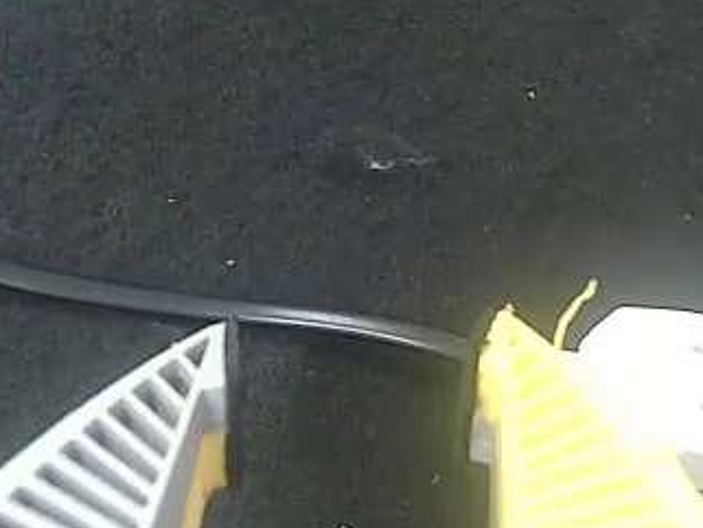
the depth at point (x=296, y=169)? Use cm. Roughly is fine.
21 centimetres
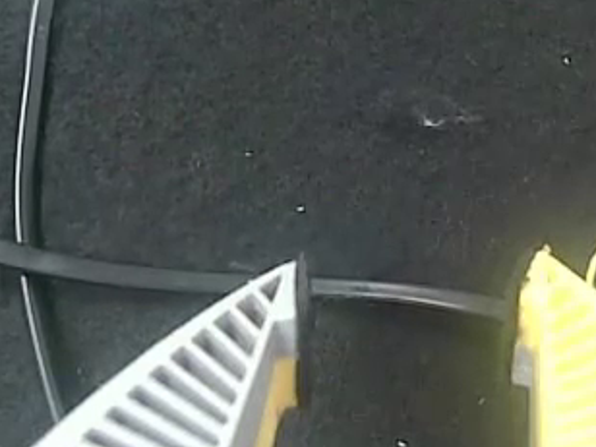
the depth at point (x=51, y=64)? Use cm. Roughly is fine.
21 centimetres
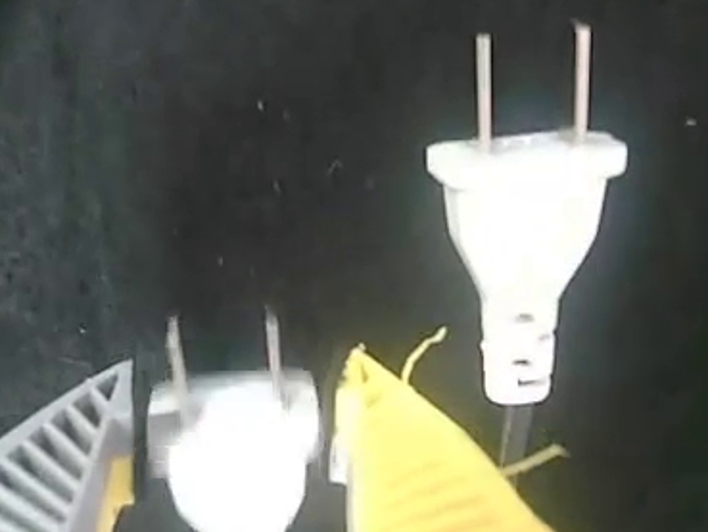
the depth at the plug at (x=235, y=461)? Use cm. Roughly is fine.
11 centimetres
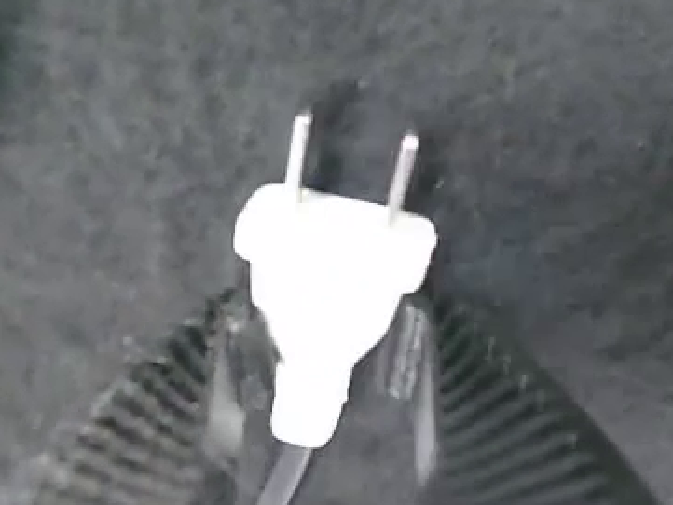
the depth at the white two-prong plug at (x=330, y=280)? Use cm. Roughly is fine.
11 centimetres
